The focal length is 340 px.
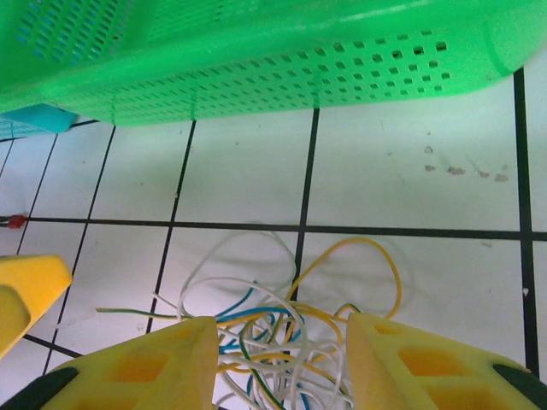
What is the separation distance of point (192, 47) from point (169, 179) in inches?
5.70

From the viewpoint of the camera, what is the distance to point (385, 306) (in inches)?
6.03

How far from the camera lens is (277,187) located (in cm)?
20.0

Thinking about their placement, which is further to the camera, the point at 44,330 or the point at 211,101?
the point at 44,330

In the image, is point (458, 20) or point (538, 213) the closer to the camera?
point (458, 20)

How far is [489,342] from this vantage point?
5.17 inches

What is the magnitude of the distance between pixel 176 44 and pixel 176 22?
0.212 m

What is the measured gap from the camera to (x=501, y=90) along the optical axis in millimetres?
155

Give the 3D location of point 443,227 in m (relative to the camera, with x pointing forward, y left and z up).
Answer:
(0.151, -0.076, -0.009)

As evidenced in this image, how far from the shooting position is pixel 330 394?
15.2 centimetres

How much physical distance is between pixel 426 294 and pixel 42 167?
1.243ft

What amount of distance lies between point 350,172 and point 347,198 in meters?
0.015

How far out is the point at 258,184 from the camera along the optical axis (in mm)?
208

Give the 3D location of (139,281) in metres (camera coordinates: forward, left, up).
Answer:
(0.233, 0.093, -0.051)

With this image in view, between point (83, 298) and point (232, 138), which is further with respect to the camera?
point (83, 298)

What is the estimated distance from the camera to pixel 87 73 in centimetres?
15.4

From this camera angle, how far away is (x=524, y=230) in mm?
136

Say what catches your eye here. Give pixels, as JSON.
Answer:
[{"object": "wires", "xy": [281, 334]}]
